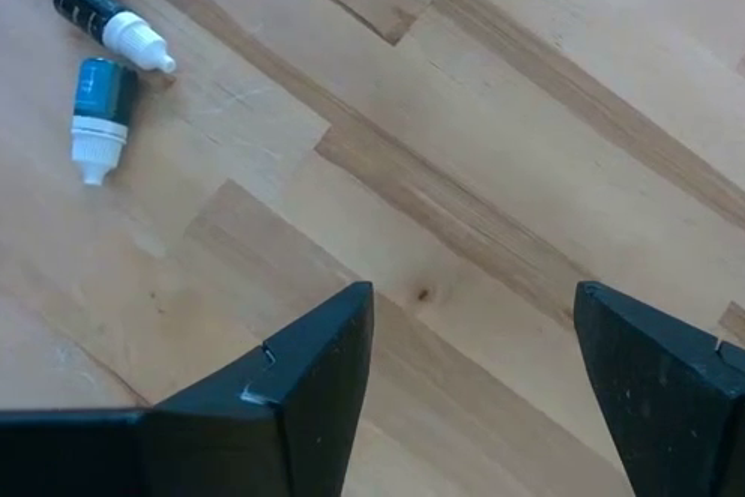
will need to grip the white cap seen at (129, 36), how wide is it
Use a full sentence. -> To fit around the white cap seen at (129, 36), the fingers should spread 0.6 inches.
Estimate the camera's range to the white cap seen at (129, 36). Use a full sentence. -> Along the camera's viewing axis, the white cap seen at (129, 36) is 7.4 inches out.
